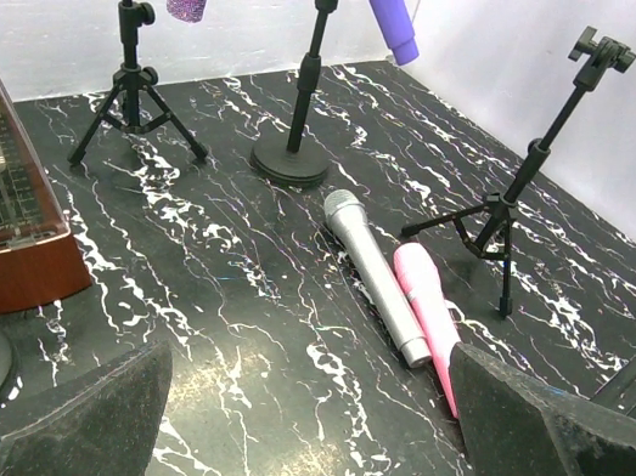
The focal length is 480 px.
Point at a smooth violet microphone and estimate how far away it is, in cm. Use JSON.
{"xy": [388, 24], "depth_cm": 48.9}
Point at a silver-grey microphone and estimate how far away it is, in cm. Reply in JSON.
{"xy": [344, 211], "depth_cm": 55.3}
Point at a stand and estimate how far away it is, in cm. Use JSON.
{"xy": [607, 54], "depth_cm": 41.5}
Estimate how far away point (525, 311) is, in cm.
57.3
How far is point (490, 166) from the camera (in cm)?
78.2
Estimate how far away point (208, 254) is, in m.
0.52
